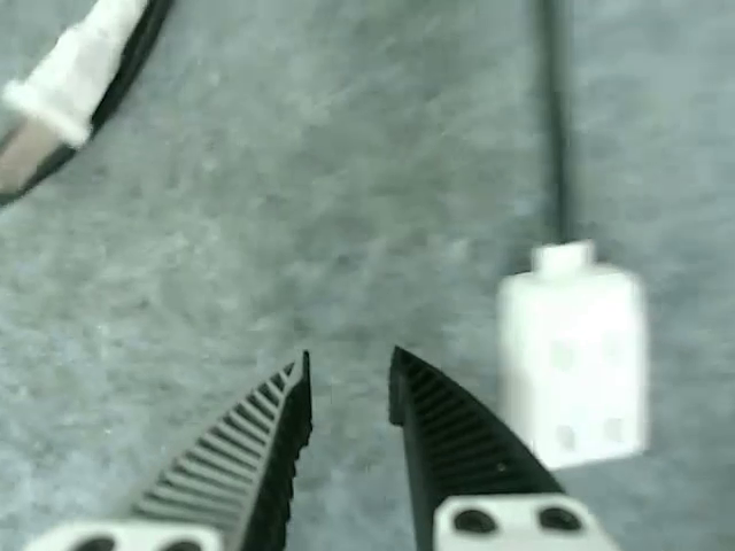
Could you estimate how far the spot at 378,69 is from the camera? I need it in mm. Approximately 118 mm
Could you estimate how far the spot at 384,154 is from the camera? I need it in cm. Approximately 12.2 cm
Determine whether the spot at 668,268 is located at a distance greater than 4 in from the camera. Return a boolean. True
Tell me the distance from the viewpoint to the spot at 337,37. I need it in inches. Approximately 4.6 in
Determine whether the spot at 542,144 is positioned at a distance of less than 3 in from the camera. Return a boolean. False
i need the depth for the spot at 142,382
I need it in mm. Approximately 129 mm
